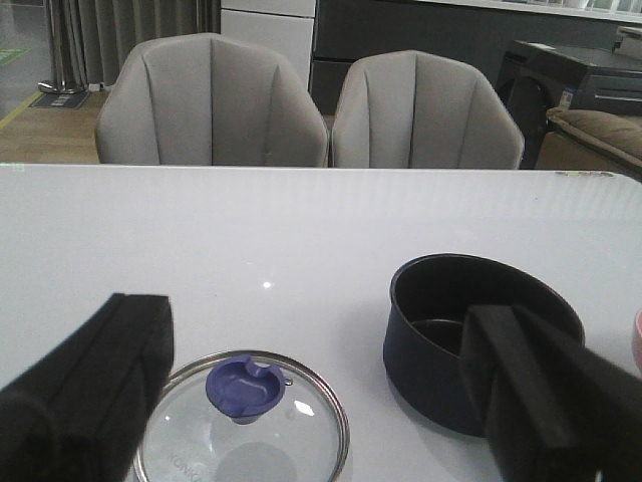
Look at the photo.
viewer distance to the spot at column 447, row 212	81cm.
viewer distance to the spot at column 558, row 285	66cm.
viewer distance to the spot at column 368, row 187	87cm.
viewer distance to the spot at column 411, row 280	51cm.
viewer distance to the spot at column 410, row 398	44cm.
viewer distance to the spot at column 526, row 455	8cm.
